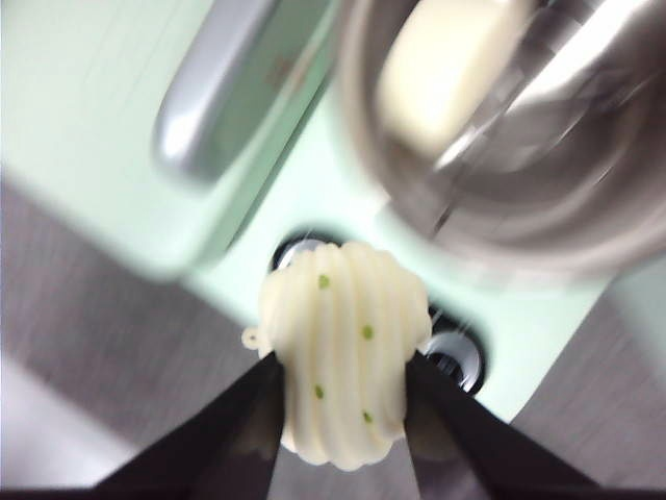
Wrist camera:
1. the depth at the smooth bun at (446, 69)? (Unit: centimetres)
18 cm
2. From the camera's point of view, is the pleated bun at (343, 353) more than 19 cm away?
no
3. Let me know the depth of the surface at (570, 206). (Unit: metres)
0.19 m
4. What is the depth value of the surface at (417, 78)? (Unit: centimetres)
18 cm
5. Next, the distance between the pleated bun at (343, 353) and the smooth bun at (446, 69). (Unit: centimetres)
12 cm
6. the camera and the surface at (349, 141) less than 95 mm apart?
no
